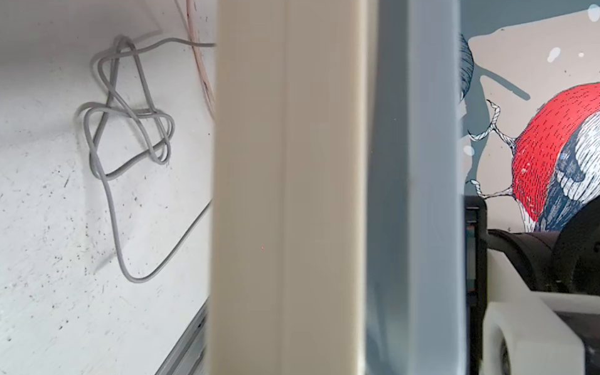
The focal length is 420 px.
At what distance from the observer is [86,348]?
341 millimetres

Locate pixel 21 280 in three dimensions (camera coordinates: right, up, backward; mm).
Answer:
(-194, -60, -284)

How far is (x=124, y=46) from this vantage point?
1.287 ft

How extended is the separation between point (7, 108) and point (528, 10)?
2.480 feet

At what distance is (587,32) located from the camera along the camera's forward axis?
27.57 inches

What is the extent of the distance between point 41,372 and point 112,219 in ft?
0.40

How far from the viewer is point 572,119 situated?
753 mm

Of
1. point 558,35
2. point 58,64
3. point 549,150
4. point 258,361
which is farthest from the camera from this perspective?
point 549,150

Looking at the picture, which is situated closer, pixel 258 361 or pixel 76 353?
pixel 258 361

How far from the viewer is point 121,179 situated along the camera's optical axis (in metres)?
0.38

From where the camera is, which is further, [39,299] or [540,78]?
[540,78]

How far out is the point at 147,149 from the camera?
1.394 feet

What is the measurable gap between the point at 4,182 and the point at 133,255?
14.8cm

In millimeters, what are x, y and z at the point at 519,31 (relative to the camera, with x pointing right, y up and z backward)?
(364, 249, -721)

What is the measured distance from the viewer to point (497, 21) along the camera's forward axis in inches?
28.50

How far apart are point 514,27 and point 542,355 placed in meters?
0.71

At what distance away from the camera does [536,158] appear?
2.592 ft

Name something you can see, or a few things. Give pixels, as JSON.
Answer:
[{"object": "scale", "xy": [286, 108]}]
